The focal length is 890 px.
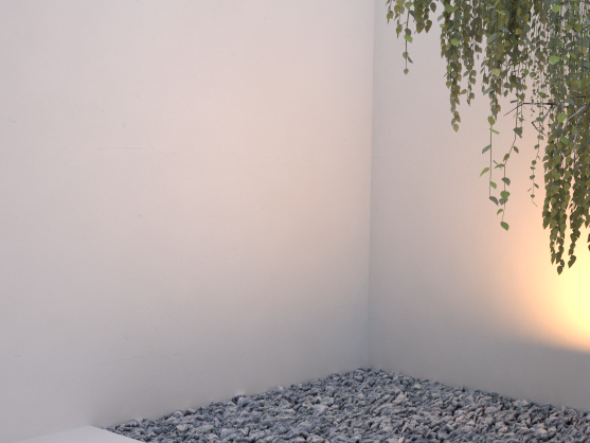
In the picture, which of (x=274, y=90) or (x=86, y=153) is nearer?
(x=86, y=153)

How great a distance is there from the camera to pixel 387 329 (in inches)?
195

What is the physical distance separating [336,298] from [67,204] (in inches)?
56.1

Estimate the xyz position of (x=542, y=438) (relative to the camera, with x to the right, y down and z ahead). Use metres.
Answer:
(0.99, 0.90, 3.61)

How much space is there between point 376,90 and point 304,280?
1067mm

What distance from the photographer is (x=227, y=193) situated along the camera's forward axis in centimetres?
448

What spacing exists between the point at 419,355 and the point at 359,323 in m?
0.42

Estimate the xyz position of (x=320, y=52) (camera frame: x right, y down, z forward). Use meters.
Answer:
(0.12, -0.84, 4.75)

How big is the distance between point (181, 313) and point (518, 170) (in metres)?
1.62

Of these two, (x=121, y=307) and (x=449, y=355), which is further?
(x=449, y=355)

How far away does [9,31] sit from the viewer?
389cm

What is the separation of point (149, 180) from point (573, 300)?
1.89 meters

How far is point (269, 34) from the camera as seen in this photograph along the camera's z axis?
4.57 meters

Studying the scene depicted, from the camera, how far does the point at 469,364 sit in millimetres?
4511

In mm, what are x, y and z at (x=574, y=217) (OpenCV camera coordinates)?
(761, -17, 2486)

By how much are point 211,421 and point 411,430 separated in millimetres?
891

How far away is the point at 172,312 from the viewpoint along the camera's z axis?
4352mm

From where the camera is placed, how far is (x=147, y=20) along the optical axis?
420 cm

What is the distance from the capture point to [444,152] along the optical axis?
4600mm

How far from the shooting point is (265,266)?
15.2ft

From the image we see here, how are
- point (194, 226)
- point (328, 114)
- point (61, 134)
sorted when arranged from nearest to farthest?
point (61, 134) < point (194, 226) < point (328, 114)

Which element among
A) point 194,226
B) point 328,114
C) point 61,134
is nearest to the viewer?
point 61,134
